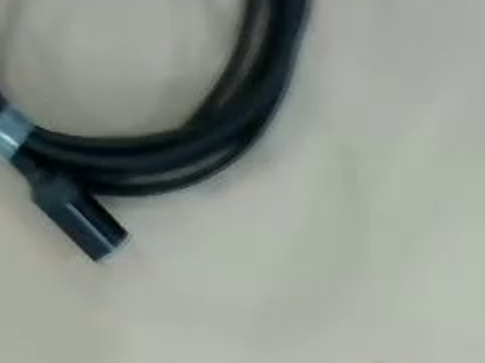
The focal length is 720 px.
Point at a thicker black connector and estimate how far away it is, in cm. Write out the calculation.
Position in the image: (72, 208)
Edges: (38, 174), (113, 249)
Size in the image = √((113 - 38)² + (249 - 174)²) = 106 px
True size ≈ 3.4 cm
Distance from the camera = focal length · true size / size in the image = 720 · 3.4 / 106 = 23.1 cm
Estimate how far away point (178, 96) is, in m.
0.248
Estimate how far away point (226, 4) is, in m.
0.247
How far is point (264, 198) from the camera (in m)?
0.254
